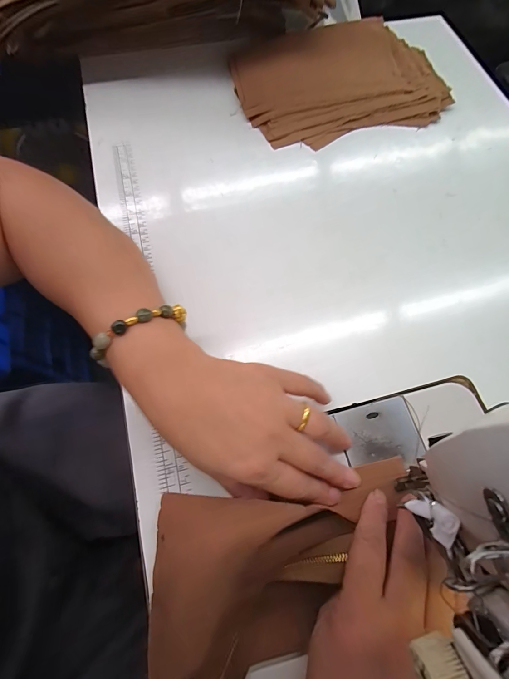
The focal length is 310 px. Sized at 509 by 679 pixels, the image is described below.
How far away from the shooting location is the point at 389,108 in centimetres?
38.6

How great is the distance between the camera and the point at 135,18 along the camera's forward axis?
0.361m

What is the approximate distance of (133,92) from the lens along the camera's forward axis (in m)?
0.390

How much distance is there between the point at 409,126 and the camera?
1.267ft

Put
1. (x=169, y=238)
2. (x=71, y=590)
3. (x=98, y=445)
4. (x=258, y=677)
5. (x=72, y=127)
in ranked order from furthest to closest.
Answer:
(x=72, y=127), (x=169, y=238), (x=71, y=590), (x=98, y=445), (x=258, y=677)

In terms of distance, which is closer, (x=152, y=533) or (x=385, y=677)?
(x=385, y=677)

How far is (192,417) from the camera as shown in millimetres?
198

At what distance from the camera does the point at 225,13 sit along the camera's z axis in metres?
0.382

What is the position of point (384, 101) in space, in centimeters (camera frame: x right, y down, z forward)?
(16.2, -29.4, 38.5)

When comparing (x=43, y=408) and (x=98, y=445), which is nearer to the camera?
(x=98, y=445)

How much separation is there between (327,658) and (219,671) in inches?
3.12

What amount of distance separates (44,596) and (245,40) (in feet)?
2.372

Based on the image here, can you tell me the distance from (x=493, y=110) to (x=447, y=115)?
5.4cm

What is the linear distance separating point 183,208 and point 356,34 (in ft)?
1.026

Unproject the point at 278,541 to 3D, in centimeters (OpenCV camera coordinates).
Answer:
(1.8, 14.7, 22.7)

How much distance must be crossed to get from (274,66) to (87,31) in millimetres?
224

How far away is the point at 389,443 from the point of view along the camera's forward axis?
0.255 metres

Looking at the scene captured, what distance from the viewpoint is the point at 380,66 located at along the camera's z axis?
0.389 m

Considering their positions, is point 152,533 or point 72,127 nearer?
point 152,533

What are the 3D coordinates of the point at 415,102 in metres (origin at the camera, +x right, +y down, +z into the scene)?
(0.201, -0.296, 0.389)

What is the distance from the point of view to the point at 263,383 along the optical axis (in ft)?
0.693

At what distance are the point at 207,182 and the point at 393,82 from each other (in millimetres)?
264

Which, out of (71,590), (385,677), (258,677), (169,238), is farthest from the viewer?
(169,238)
